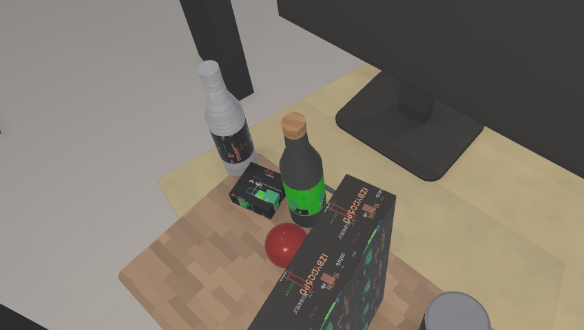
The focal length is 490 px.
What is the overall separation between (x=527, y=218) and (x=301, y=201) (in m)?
0.348

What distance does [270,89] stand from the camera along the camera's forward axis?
79.29 inches

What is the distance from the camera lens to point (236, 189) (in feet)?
2.627

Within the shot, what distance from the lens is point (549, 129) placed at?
653 mm

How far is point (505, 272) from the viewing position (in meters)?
0.707

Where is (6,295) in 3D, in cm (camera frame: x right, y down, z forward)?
(-94.4, 43.2, 162.9)

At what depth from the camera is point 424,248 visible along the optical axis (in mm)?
741

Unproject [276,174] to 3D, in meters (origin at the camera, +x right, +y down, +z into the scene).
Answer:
(-0.025, 0.015, 0.809)

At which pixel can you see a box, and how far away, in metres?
(259, 190), 0.795 metres

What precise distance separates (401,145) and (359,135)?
75mm

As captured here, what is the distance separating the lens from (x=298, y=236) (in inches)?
27.90

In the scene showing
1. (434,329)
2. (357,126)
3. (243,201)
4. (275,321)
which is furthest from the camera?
(357,126)

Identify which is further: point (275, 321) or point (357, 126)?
point (357, 126)

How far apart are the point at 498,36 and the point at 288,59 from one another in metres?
1.543

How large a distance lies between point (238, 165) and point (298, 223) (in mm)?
142

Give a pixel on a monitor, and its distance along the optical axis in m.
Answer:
[462,69], 0.689 m

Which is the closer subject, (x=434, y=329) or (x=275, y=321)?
(x=275, y=321)

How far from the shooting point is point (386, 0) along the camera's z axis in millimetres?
703

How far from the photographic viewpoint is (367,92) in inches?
35.91

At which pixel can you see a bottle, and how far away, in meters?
[301, 172], 0.657 meters
